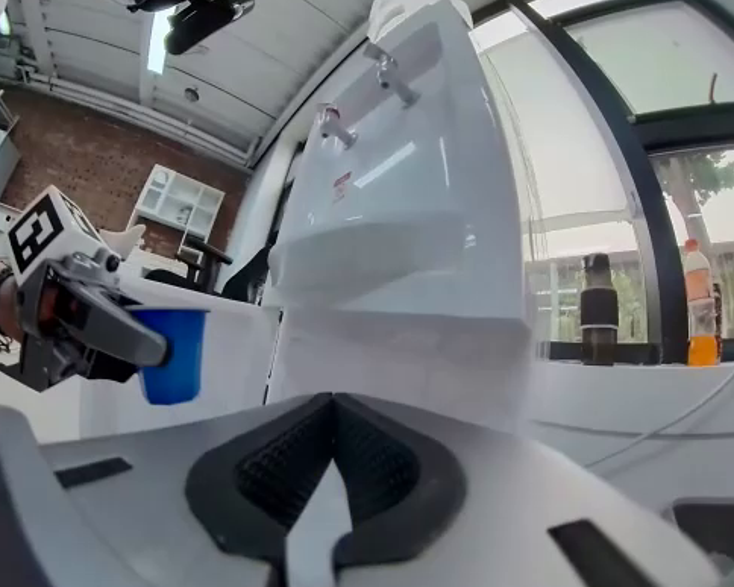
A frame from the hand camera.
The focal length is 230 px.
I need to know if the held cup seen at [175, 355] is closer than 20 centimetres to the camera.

yep

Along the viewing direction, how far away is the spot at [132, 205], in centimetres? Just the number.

193.5

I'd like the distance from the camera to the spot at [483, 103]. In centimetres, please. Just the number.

12.1

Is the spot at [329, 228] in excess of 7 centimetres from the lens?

yep

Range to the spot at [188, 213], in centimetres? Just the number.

234.1

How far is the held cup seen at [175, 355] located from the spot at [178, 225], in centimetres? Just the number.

324.9

